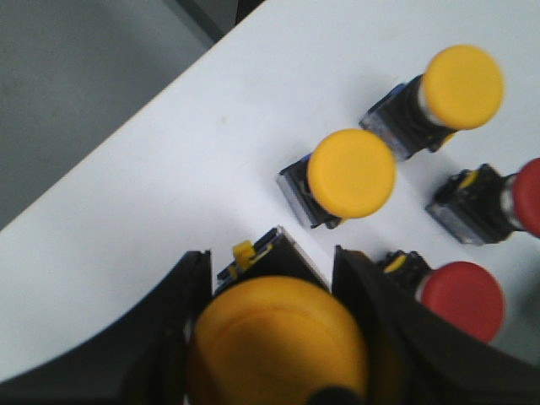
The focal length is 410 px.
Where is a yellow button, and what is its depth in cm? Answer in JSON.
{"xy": [351, 166], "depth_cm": 17.4}
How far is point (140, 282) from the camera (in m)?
0.23
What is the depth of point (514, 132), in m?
0.28
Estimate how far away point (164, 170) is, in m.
0.24
